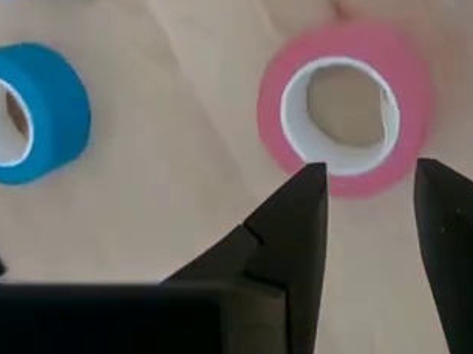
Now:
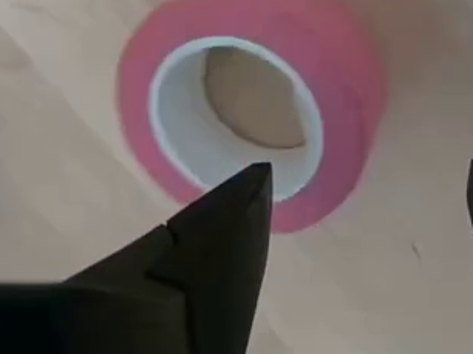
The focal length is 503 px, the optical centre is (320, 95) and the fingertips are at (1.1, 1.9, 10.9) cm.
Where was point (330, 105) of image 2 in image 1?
[405, 111]
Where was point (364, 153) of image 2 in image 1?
[419, 149]
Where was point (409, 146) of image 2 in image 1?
[445, 154]
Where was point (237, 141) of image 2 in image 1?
[323, 136]
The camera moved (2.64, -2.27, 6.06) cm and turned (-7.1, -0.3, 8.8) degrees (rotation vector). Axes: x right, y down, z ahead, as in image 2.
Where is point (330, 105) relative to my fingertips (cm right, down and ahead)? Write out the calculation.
Same point in image 1: (405, 111)
Lens distortion: small
With the camera's turn undone = (405, 111) rotated by (7.1, 0.3, -8.8) degrees = (405, 35)
Disparity in x = 405 - 330 = 75 px
Pixels from centre = 405 - 320 = 85 px
Depth = (focal length * move right - pixels from centre * move ahead) / disparity = (503 * 2.64 - 85 * 6.06) / 75 = (1327.92 - 515.1) / 75 = 812.82 / 75 = 10.8 cm
Right of the camera = (x - centre x) * depth / focal length = (330 - 320) * 10.8 / 503 = 0.2 cm
Down from the camera = (y - centre y) * depth / focal length = (105 - 95) * 10.8 / 503 = 0.2 cm
Offset = (right, down, depth) - fingertips = (0.2, 0.2, 10.8) - (1.1, 1.9, 10.9) = (-0.9, -1.7, -0.1) cm
Would closing now pinch that exact spot? maybe
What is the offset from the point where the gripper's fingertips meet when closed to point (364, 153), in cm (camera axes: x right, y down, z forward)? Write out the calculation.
Same point in image 1: (419, 149)
Lens distortion: small
With the camera's turn undone = (419, 149) rotated by (7.1, 0.3, -8.8) degrees = (424, 71)
Disparity in y = 71 - 153 = -82 px
Pixels from centre = 71 - 95 = -24 px
Depth = (focal length * move down - pixels from centre * move ahead) / disparity = (503 * (-2.27) - (-24) * 6.06) / (-82) = (-1141.81 - (-145.44)) / (-82) = -996.37 / (-82) = 12.2 cm
Right of the camera = (x - centre x) * depth / focal length = (364 - 320) * 12.2 / 503 = 1.1 cm
Down from the camera = (y - centre y) * depth / focal length = (153 - 95) * 12.2 / 503 = 1.4 cm
Offset = (right, down, depth) - fingertips = (1.1, 1.4, 12.2) - (1.1, 1.9, 10.9) = (0.0, -0.5, 1.3) cm
Would closing now pinch that exact spot? maybe
